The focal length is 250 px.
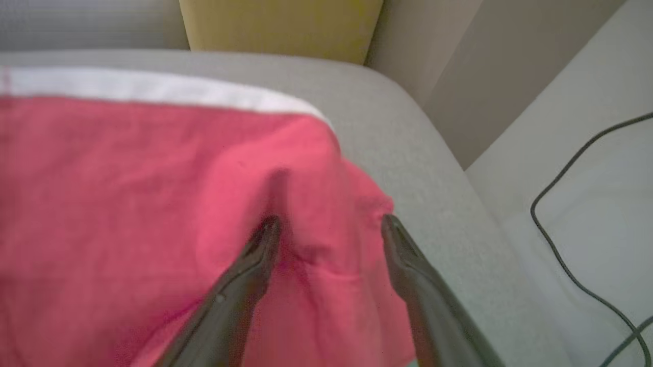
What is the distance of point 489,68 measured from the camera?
34.5cm

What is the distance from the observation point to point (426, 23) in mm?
348

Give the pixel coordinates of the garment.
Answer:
(152,204)

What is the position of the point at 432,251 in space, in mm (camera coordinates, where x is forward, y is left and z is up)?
(200, -85, -38)

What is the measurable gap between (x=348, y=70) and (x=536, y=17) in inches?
9.56

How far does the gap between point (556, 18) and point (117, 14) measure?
24.36 inches

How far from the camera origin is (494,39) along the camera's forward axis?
0.31 metres

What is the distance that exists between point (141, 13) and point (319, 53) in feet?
0.94

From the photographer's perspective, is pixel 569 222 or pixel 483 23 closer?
pixel 483 23

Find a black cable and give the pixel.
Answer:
(550, 246)

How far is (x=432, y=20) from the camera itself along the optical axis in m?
0.34

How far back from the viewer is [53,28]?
32.7cm

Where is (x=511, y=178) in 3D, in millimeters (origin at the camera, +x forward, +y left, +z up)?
(510, -381, 52)

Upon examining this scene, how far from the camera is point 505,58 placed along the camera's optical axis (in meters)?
0.34

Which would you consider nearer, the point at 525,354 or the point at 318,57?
the point at 525,354

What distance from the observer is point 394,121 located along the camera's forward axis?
0.29 metres

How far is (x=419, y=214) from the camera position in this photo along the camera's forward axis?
8.58 inches

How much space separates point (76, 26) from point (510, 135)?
0.77 metres

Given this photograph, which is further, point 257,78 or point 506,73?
point 506,73
